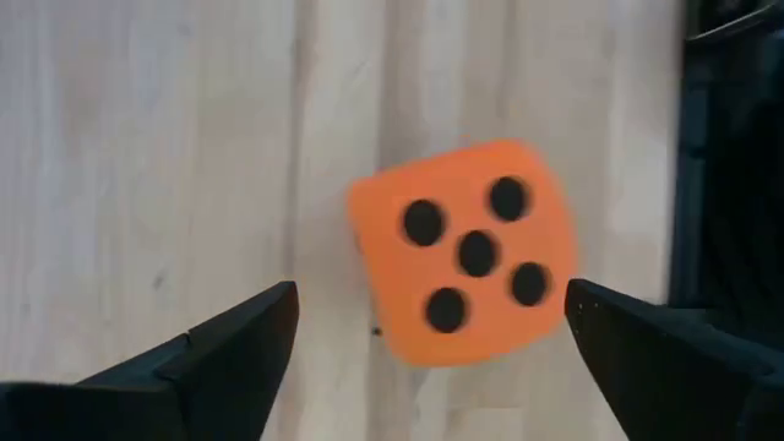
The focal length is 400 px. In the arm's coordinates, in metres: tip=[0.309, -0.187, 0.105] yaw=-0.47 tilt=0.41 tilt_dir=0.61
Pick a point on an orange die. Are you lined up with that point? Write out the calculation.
Orange die: at (461, 219)
Where the gripper would land: (406, 279)
Error right in the image ≈ 0.020 m
Error up in the image ≈ 0.021 m
Image right, in the arm's axes = (cos(yaw), sin(yaw)) = (cos(-0.47), sin(-0.47)) = (0.892, -0.453)
Image up, in the arm's axes = (-sin(yaw), cos(yaw)) = (0.453, 0.892)
Move = error right × image right + error up × image up = 0.020 × (0.892, -0.453) + 0.021 × (0.453, 0.892) = (0.027, 0.010) m
Target = tip + move = (0.309, -0.187) + (0.027, 0.010) = (0.336, -0.177) m
Length of the move = √(0.027² + 0.010²) = 0.029 m
Lined up (within 0.02 m)? 0.029 ≥ 0.02, so no
